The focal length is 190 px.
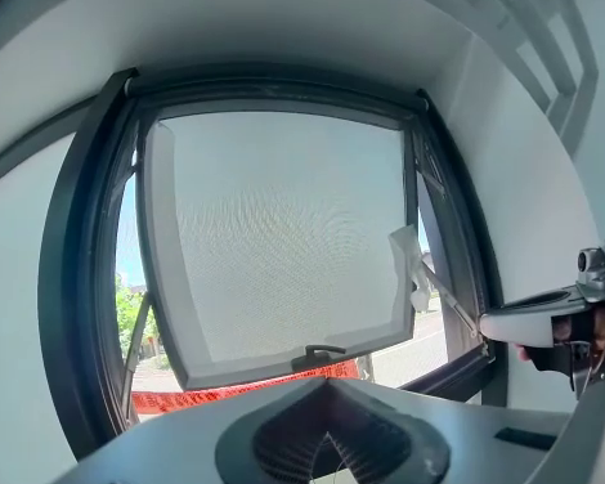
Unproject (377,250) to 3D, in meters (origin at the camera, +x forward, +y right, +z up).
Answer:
(0.592, 0.240, -0.023)

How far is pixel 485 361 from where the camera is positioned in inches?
11.44

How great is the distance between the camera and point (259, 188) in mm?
520

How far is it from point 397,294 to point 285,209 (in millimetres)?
467

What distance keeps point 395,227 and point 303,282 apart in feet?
1.169

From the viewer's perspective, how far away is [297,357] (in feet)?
1.747

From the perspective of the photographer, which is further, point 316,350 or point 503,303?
point 316,350

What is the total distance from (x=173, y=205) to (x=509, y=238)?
83.5 centimetres

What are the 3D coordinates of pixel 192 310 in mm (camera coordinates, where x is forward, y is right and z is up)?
(477, -302, -176)

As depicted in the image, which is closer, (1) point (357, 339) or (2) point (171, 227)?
(2) point (171, 227)

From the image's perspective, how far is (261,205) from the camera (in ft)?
1.710

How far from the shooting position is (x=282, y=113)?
532mm

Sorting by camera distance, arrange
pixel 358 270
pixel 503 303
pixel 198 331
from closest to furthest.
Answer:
pixel 503 303 < pixel 198 331 < pixel 358 270

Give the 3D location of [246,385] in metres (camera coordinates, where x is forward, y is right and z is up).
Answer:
(0.485, -0.183, -0.423)

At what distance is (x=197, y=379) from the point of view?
0.462 m

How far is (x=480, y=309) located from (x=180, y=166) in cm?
84.4

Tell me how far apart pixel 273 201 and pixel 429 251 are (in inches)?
19.84

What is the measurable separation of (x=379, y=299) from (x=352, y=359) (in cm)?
22.2

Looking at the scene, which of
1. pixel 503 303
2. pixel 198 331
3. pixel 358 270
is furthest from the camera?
pixel 358 270

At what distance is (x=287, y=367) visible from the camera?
0.510 meters

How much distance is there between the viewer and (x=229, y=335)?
499mm

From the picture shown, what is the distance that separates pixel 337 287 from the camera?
1.854ft
